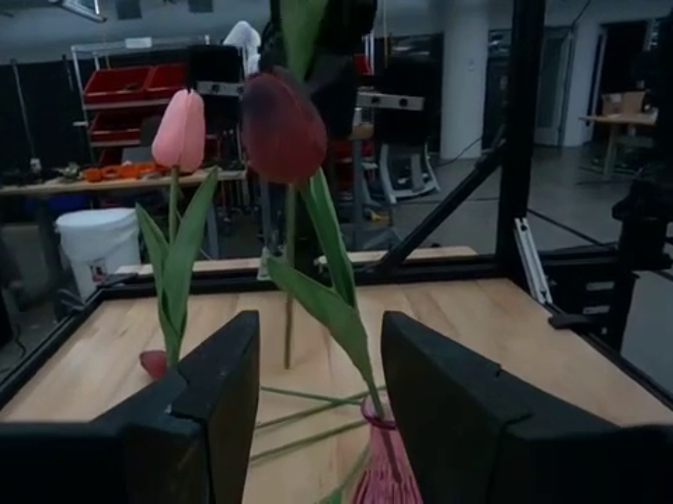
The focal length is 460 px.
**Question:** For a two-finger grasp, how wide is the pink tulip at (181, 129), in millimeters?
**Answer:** 26mm

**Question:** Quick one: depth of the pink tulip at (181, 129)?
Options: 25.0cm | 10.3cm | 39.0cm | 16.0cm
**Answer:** 25.0cm

